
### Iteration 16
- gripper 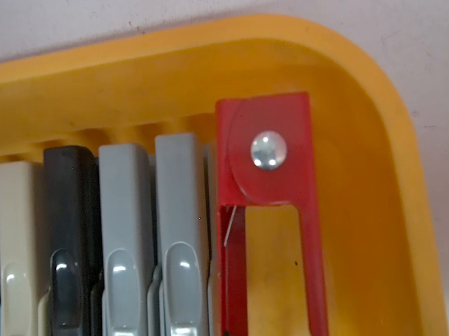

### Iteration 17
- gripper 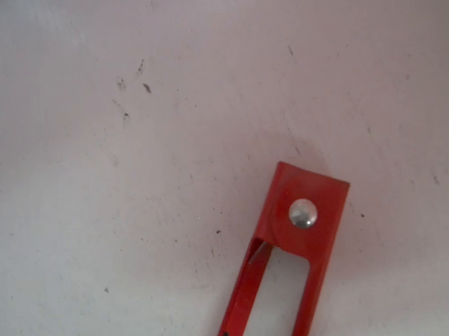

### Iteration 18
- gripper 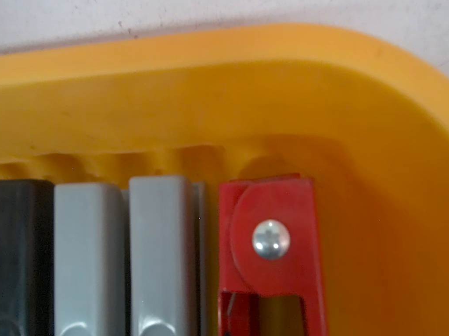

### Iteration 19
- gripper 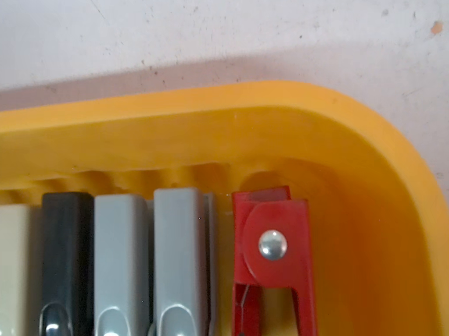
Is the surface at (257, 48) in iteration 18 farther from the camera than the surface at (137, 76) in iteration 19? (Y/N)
N.
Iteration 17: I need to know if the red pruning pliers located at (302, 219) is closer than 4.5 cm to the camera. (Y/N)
N.
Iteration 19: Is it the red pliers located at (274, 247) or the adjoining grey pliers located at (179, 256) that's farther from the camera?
adjoining grey pliers
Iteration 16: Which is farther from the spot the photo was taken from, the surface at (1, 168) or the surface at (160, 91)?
surface at (1, 168)
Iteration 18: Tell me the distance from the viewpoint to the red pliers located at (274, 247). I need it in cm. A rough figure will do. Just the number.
9
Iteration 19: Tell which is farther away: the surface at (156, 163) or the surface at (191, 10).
surface at (191, 10)
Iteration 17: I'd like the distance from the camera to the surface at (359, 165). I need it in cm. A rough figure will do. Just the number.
14
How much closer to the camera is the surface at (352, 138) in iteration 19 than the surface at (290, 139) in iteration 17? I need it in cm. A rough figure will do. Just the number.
5
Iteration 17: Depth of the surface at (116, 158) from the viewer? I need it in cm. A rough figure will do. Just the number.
16
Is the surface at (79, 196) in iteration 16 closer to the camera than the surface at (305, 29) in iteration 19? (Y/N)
Y.
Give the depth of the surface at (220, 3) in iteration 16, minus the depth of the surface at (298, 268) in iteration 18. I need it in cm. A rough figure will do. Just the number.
10
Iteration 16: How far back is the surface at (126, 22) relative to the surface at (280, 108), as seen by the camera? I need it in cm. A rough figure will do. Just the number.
10
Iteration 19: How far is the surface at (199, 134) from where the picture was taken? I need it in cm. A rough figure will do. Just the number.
11
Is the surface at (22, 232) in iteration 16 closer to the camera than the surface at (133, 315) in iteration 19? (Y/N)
N.
